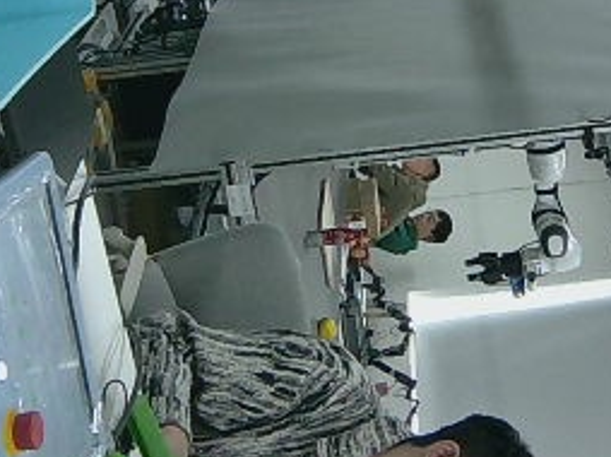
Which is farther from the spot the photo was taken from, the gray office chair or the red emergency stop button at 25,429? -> gray office chair
